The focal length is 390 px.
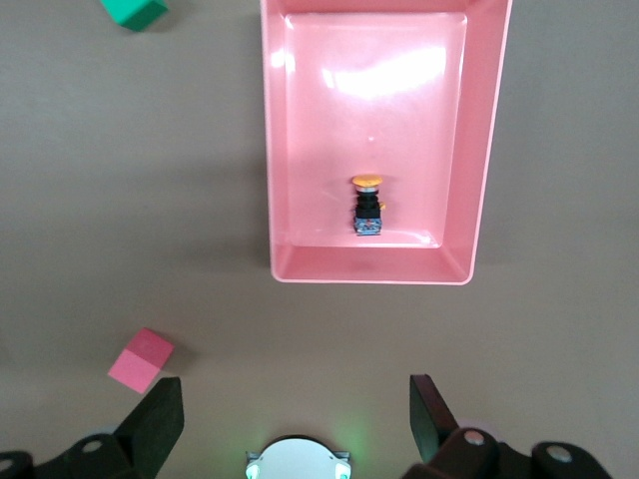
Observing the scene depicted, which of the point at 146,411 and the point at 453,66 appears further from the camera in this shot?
the point at 453,66

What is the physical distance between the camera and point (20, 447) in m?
0.714

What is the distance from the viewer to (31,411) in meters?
0.685

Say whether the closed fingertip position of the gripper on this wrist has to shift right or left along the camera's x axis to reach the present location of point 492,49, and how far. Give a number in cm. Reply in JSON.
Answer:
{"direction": "right", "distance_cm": 18.9}

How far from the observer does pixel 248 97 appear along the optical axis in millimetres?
497

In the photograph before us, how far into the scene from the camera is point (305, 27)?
46.8 centimetres

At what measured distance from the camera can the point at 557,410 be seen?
0.642m

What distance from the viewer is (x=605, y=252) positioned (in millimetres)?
548

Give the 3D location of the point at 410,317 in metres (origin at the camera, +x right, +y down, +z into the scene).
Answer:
(0.137, 0.118, 0.595)

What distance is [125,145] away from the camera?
0.522 meters

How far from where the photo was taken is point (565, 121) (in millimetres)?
492

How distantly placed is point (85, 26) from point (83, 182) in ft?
0.655

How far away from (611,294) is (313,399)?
19.36 inches

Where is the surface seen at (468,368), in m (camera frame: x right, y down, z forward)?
(0.237, 0.207, 0.621)

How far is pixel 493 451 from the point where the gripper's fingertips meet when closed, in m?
0.086

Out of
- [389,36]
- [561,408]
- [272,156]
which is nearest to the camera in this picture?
[272,156]

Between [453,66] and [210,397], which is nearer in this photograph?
[453,66]

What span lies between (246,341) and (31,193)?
38.1 centimetres

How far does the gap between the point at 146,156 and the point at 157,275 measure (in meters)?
0.180

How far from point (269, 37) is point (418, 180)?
0.260 metres

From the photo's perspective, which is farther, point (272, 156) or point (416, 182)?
point (416, 182)

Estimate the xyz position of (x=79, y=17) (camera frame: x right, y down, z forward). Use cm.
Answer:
(-29.9, -27.6, 47.3)

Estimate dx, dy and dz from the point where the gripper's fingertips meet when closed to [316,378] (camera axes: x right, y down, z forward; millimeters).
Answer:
(1, 168, 475)

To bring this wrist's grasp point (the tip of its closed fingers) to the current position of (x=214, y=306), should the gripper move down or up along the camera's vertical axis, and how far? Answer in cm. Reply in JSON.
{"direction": "down", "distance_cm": 4.3}

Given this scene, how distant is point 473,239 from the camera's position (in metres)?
0.451

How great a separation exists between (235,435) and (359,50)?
0.653 meters

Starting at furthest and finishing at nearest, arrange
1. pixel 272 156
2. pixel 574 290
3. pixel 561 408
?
pixel 561 408 > pixel 574 290 > pixel 272 156
